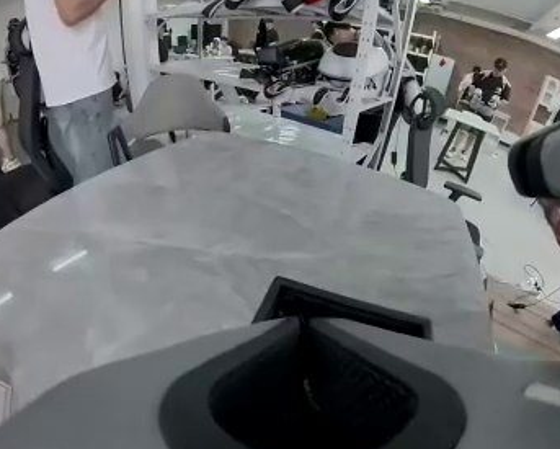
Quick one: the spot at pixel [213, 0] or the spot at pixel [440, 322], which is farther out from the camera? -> The spot at pixel [213, 0].
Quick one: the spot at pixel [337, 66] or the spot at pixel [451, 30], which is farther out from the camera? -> The spot at pixel [451, 30].
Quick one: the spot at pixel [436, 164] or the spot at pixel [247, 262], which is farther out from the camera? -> The spot at pixel [436, 164].
